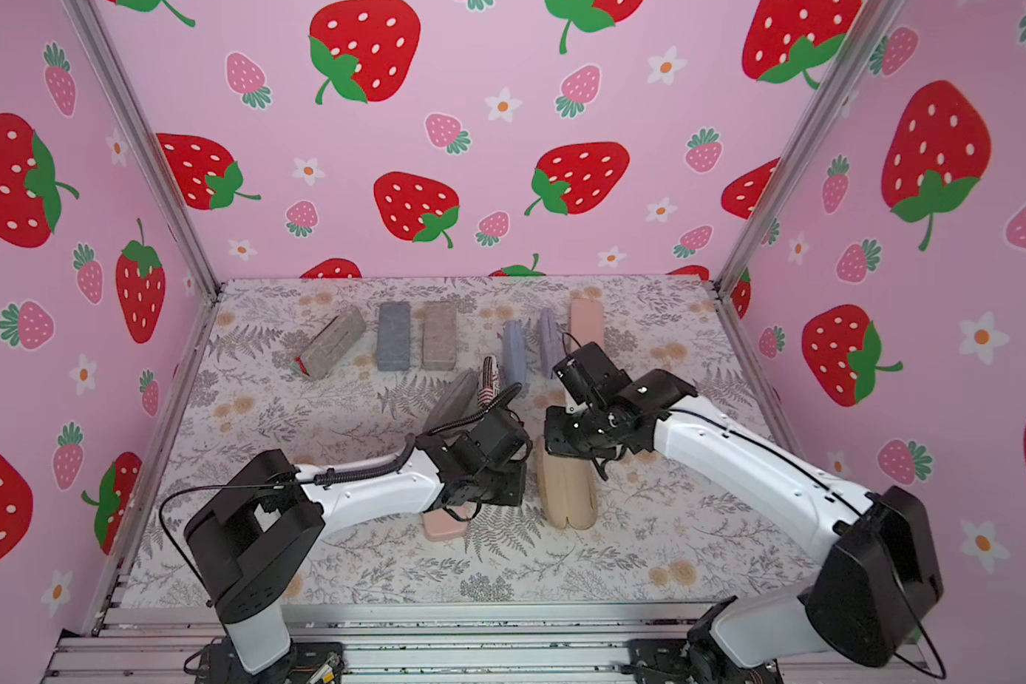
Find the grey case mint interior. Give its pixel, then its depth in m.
(438, 338), 1.105 m
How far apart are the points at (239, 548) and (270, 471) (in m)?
0.069
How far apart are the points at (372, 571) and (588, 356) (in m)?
0.482
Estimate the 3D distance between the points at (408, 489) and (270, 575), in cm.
16.4
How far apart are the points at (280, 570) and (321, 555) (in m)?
0.429
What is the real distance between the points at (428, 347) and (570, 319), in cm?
31.6
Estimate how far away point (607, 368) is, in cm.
66.1
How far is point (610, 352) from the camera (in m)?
1.121
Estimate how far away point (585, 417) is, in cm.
72.1
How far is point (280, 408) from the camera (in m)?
1.033
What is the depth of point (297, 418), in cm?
102.3
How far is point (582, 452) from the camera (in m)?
0.745
